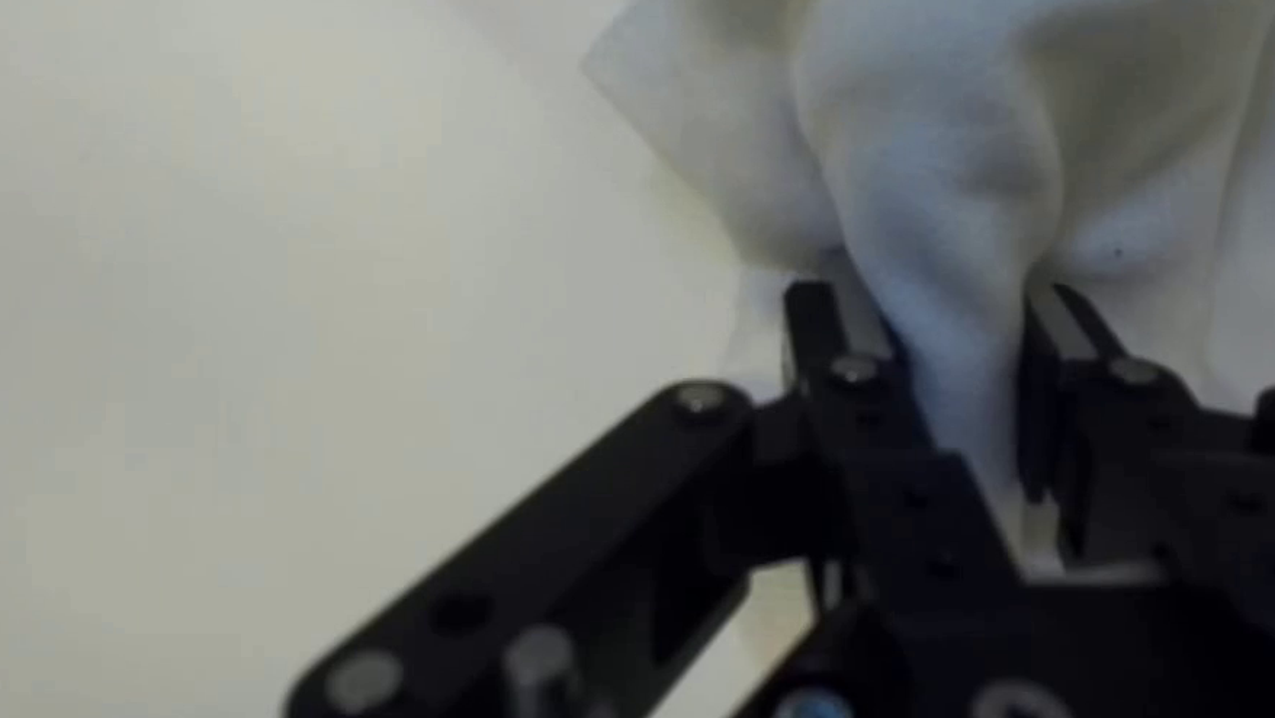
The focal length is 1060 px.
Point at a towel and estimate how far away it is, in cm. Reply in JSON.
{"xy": [933, 53], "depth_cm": 13.8}
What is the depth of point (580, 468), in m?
0.108
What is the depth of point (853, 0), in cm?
14.6
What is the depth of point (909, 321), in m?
0.139
